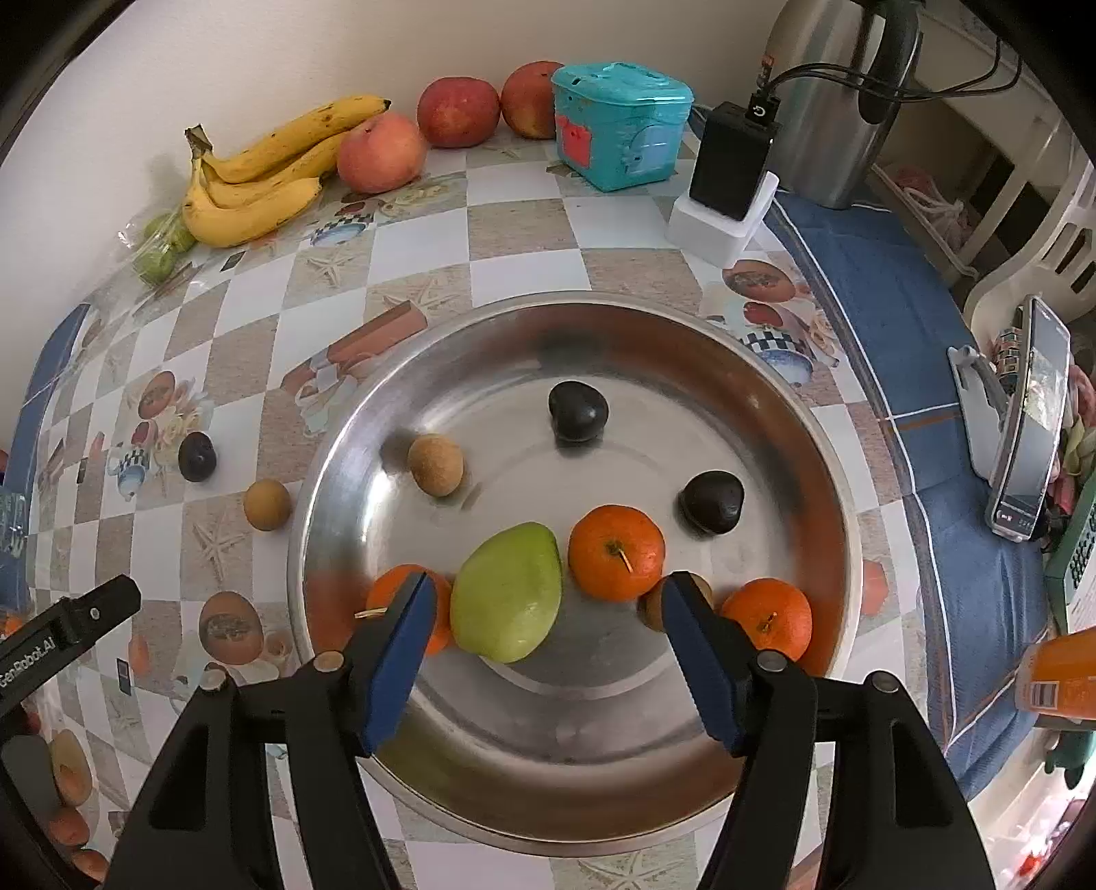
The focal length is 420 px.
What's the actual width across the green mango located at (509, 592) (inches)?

1.5 inches

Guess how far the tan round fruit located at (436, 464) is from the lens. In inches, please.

6.7 inches

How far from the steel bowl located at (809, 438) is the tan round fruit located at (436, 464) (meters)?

0.161 meters

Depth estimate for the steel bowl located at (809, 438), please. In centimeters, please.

15.7 centimeters

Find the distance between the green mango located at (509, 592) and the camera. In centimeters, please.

13.9 centimeters

